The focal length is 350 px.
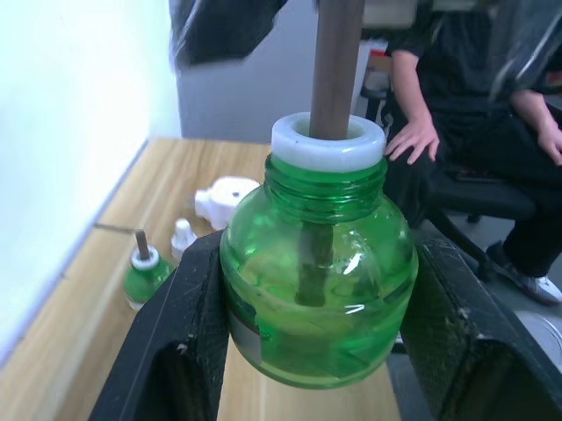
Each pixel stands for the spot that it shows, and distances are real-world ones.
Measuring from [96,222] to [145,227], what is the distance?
0.187 ft

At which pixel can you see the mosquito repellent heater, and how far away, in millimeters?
(224,197), 371 millimeters

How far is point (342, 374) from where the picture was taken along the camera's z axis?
7.4cm

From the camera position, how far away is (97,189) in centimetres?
40.1

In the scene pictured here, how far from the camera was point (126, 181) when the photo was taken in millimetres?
447

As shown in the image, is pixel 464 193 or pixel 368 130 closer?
pixel 368 130

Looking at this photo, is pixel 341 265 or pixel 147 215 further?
pixel 147 215

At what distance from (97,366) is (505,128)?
3.429 feet

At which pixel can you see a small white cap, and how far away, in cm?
(182, 235), 33.1 cm

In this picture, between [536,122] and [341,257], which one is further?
[536,122]

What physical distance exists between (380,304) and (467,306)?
0.015m

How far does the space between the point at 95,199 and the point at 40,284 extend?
0.118 metres

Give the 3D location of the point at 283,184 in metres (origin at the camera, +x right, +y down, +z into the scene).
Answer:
(0.000, -0.004, 0.065)

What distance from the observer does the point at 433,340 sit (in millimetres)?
68

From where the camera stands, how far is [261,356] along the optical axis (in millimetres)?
74

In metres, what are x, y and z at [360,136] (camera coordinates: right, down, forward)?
(0.015, -0.013, 0.066)

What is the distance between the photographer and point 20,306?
283mm

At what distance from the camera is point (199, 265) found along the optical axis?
73 mm

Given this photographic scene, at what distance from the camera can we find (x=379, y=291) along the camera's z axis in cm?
6.7
